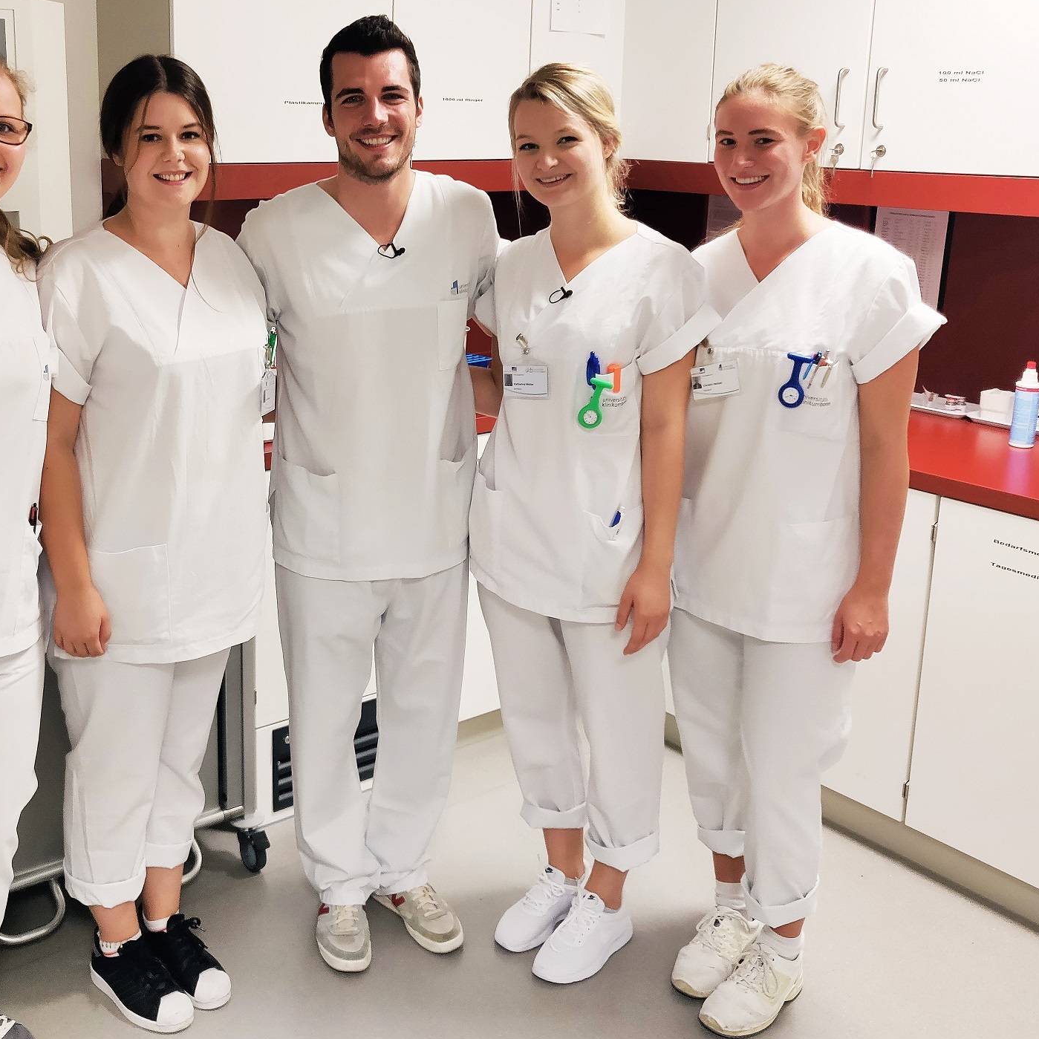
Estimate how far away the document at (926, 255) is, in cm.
331.5
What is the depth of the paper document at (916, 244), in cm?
331.5
